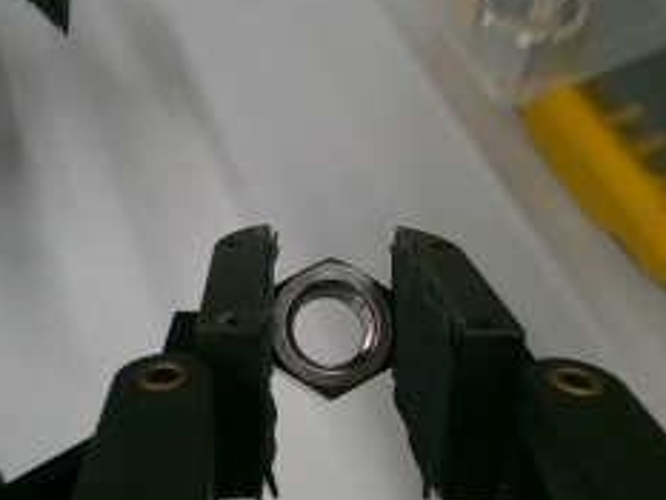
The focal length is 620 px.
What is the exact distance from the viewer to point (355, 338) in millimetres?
231

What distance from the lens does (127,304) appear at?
0.236 meters

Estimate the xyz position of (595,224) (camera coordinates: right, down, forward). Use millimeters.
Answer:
(101, -10, 250)

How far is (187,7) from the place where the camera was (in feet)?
0.996

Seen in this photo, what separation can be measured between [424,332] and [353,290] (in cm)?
1.5

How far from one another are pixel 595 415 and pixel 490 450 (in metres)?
0.017

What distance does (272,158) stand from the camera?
10.46 inches

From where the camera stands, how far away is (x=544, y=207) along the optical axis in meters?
0.256

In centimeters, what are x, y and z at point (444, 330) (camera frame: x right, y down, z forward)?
(1.4, 1.0, 7.9)

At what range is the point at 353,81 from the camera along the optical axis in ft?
0.931

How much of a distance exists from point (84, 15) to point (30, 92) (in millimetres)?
53

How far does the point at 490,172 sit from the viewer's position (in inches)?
10.35

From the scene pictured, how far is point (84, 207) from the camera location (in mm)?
255

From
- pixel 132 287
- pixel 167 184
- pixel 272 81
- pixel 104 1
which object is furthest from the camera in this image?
pixel 104 1

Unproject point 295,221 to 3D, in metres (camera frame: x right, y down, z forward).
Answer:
(-0.016, -0.012, 0.252)

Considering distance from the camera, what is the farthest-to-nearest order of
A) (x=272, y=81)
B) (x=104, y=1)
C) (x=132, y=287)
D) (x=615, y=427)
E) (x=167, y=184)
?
1. (x=104, y=1)
2. (x=272, y=81)
3. (x=167, y=184)
4. (x=132, y=287)
5. (x=615, y=427)

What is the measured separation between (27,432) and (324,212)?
5.49 inches

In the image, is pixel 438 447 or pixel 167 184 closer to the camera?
pixel 438 447

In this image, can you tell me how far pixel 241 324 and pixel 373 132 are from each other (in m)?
0.206

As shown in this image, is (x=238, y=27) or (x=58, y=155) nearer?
(x=58, y=155)

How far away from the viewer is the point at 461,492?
8.1 centimetres

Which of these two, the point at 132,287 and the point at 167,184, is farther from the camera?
the point at 167,184

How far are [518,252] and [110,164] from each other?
17.4cm
